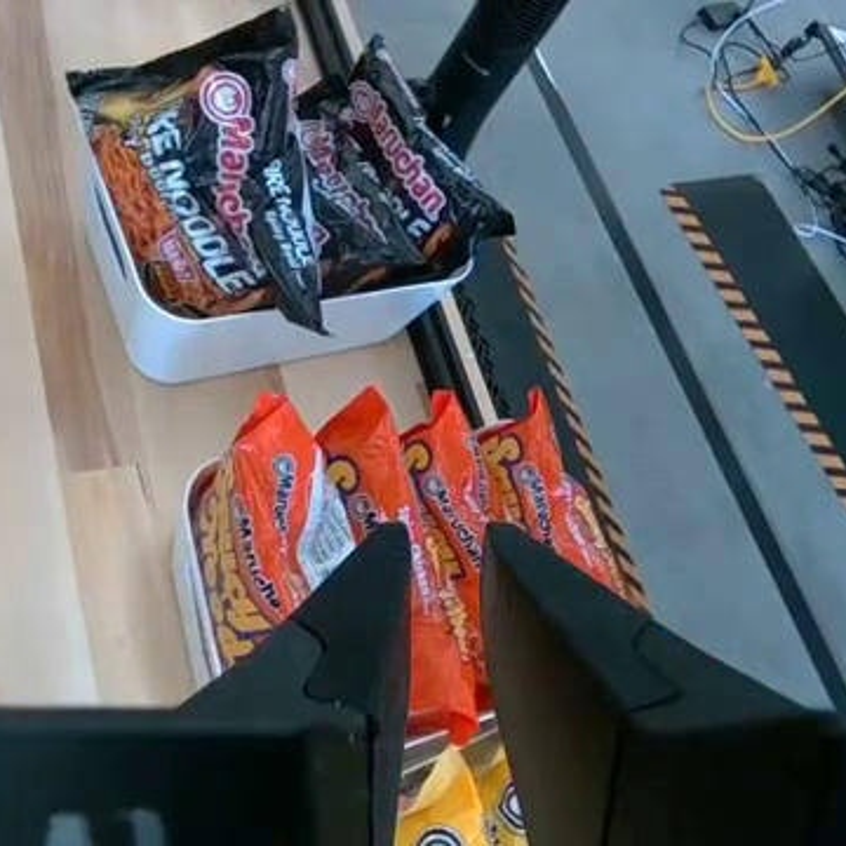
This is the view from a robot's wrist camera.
What displacement of the orange-red packet at (x=276, y=541), in camera-frame left/right, up/down and forward/back, would make it coincide with the Fire Noodle packet at (x=186, y=116)? Use mm.
Answer: 57 millimetres to the left; 191 millimetres up; 102 millimetres forward
Is a finger opening of 190 millimetres wide enough for the Fire Noodle packet at (x=186, y=116)? Reply YES or NO.
Answer: YES
